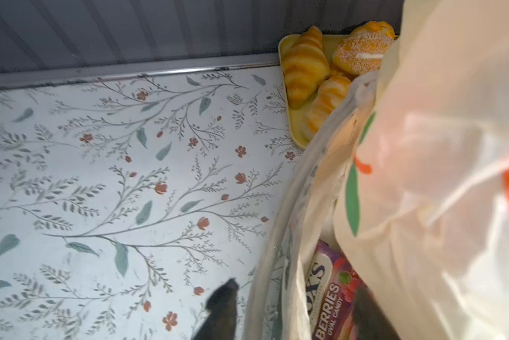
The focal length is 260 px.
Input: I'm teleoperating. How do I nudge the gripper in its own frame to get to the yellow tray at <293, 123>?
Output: right: 0.5 centimetres, down: 5.4 centimetres and forward: 32.3 centimetres
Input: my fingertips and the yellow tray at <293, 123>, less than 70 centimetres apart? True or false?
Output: true
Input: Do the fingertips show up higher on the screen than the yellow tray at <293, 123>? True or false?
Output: false
